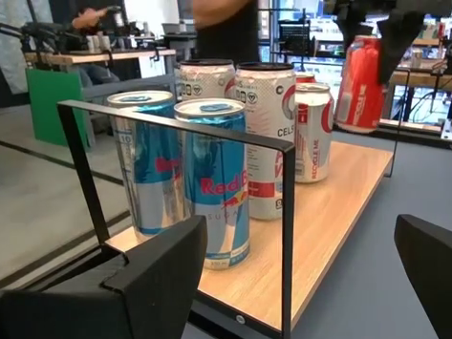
(1) need width of the red can at pixel (361,96)
Roughly is fine. Write numbers in words.
Solution: five centimetres
(2) What's the camera's distance to the Diet Coke can at pixel (312,95)? Roughly is fine. Write numbers in words.
Solution: thirty-seven centimetres
(3) Actual length of the red can at pixel (361,96), please. Roughly is fine. Write numbers in words.
Solution: twelve centimetres
(4) depth of the red can at pixel (361,96)
Roughly is fine. Write numbers in words.
Solution: forty-one centimetres
(5) i need the depth for the white can at pixel (206,74)
Roughly is fine. Write numbers in words.
Solution: thirty centimetres
(6) Report the depth value at the slim blue can at pixel (147,141). Roughly is fine. Write numbers in words.
Solution: twenty-five centimetres
